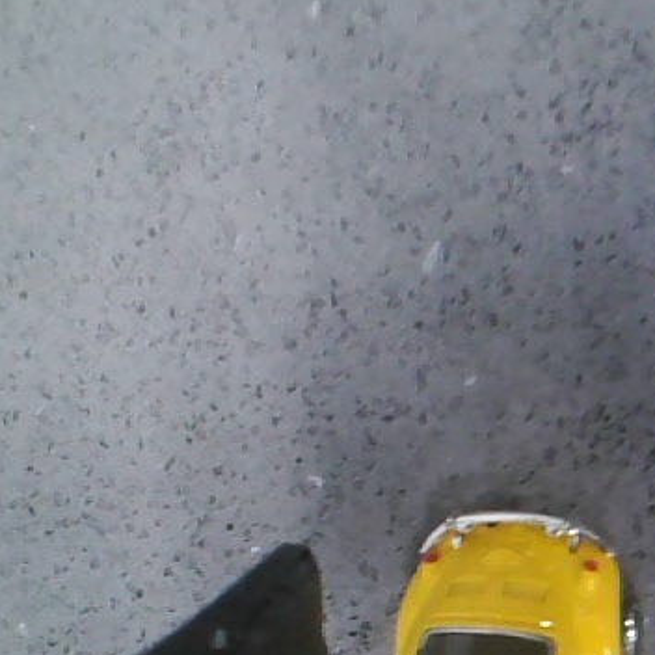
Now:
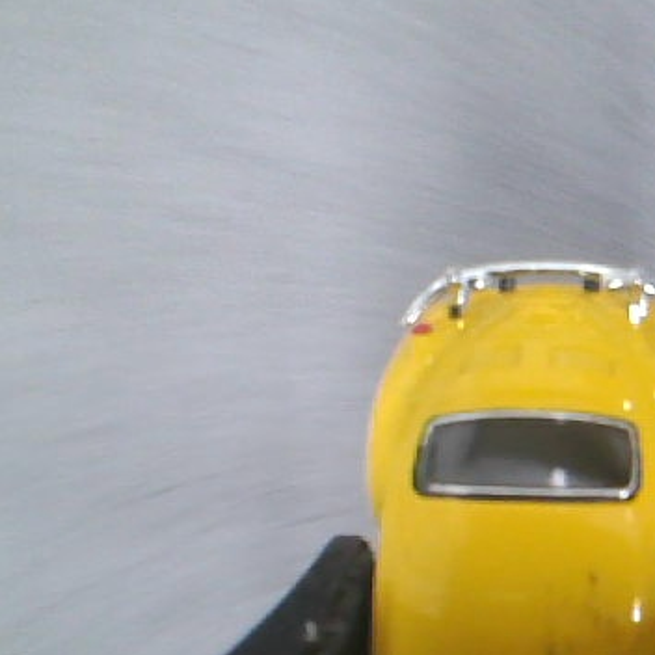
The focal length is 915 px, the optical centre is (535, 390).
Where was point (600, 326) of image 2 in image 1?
moved
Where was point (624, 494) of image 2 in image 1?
moved
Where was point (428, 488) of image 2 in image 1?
moved
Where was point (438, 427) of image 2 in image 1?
moved
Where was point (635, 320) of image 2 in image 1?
moved
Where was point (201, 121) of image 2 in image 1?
out of view
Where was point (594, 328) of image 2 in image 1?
moved
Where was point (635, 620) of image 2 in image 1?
moved
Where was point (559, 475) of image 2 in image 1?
moved
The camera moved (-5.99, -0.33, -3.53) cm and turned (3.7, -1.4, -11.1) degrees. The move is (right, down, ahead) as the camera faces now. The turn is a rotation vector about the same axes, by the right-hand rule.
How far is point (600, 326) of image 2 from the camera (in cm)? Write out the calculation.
Same point in image 1: it moved, so can't triangulate
Depth by eye ≈ 11.1 cm
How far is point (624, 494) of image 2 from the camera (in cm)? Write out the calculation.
Same point in image 1: it moved, so can't triangulate
Depth by eye ≈ 9.5 cm
